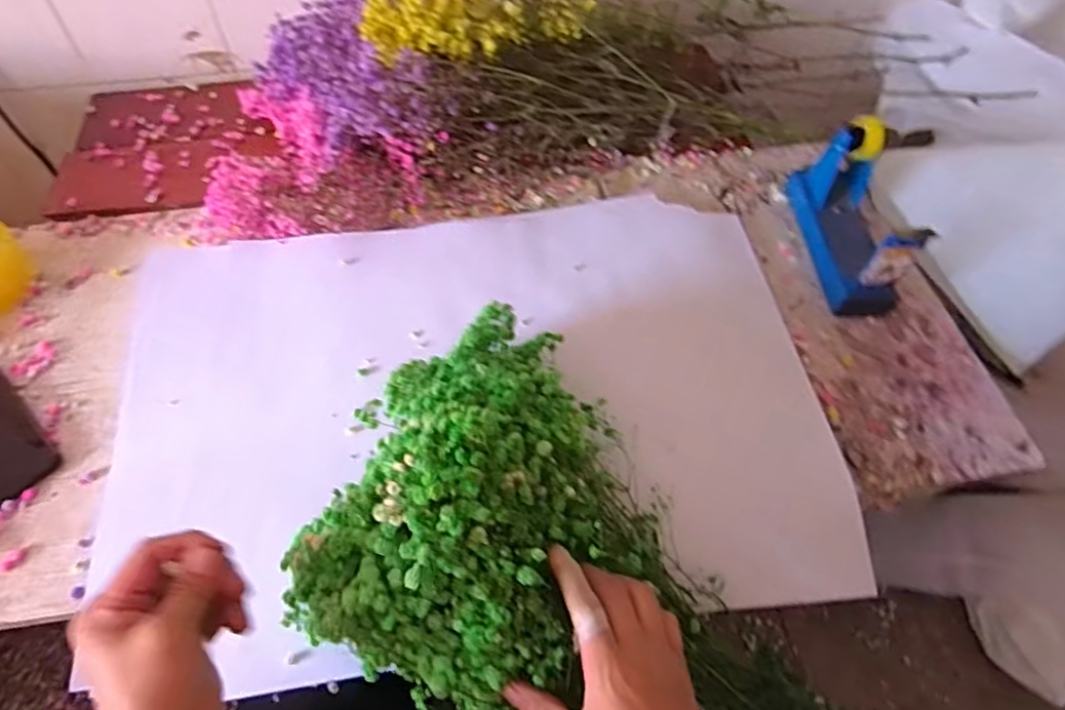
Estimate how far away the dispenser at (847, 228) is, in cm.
68.6
